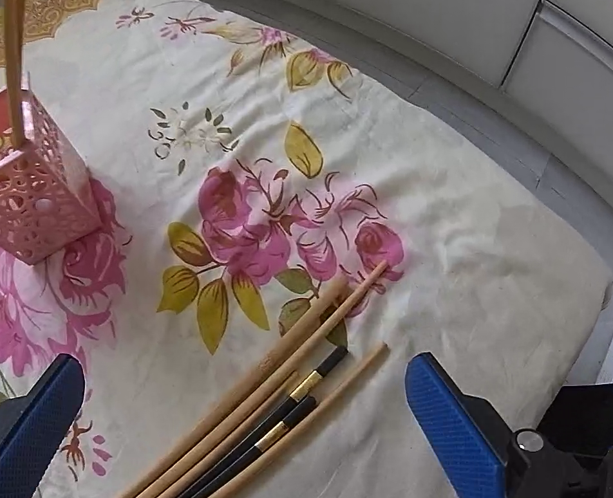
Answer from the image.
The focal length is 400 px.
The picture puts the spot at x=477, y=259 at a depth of 24.7cm.
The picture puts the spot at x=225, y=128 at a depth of 28.2cm.
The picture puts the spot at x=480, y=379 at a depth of 21.8cm.
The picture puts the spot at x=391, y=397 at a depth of 21.5cm.
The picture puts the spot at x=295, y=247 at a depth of 25.0cm.
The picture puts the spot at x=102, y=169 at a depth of 27.3cm.
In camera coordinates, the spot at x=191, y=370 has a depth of 21.8cm.
